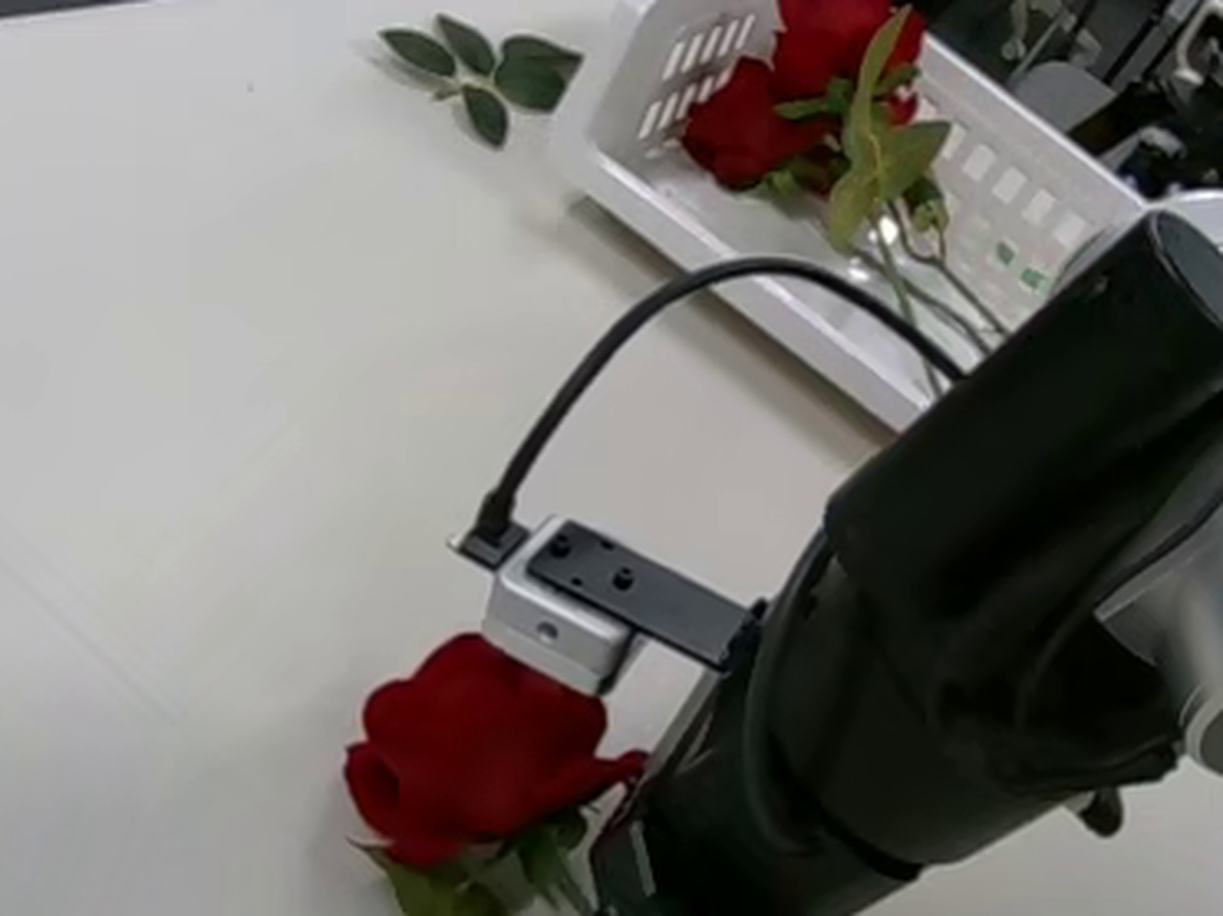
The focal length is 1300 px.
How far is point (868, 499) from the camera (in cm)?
27.7
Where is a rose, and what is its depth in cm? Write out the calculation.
Pixel: (469, 746)
Opposite edges: (433, 654), (523, 830)
Size in pixels = √((523 - 433)² + (830 - 654)²) = 198 px
Actual size ≈ 6.2 cm
Distance from the camera = focal length · actual size / size in pixels = 1300 · 6.2 / 198 = 40.7 cm
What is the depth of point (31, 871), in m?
0.356
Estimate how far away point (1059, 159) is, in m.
0.837
